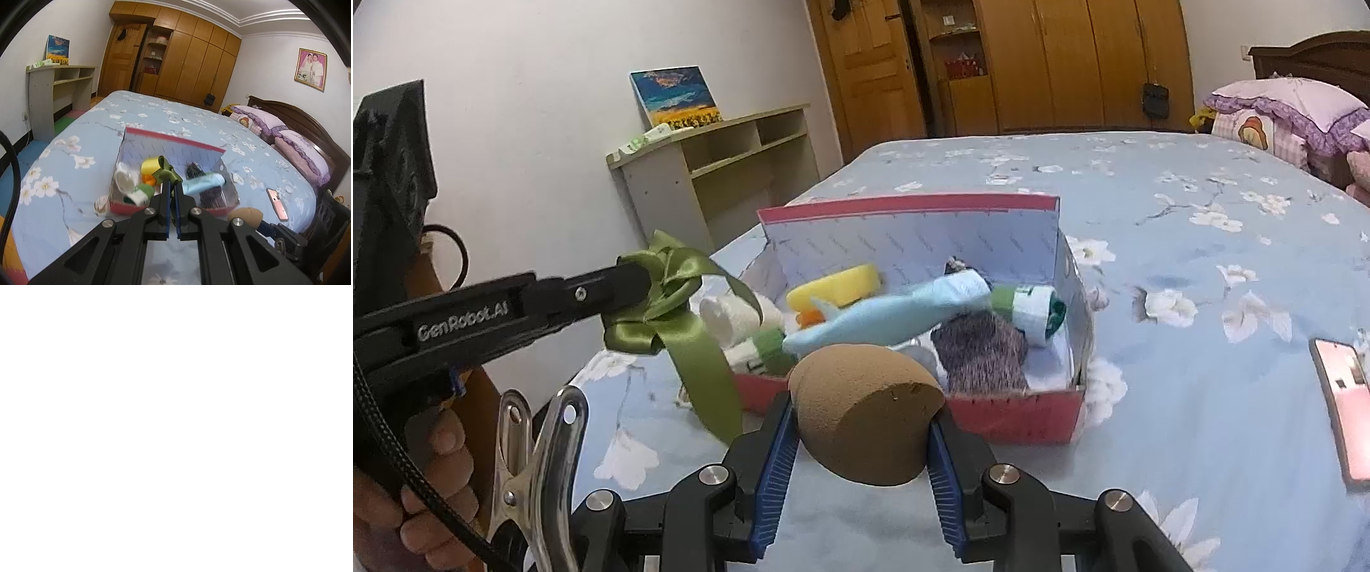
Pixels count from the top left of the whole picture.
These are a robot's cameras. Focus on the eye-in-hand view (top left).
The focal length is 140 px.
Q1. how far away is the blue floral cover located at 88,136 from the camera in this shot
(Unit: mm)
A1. Depth: 385 millimeters.

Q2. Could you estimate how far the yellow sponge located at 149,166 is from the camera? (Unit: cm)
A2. Estimated at 28.0 centimeters.

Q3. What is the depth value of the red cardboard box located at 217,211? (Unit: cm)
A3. 24.8 centimeters.

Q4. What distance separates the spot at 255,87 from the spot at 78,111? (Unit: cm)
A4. Just about 315.5 centimeters.

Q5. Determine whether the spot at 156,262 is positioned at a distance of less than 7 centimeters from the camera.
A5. No

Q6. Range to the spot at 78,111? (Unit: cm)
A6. 177.2 centimeters, roughly.

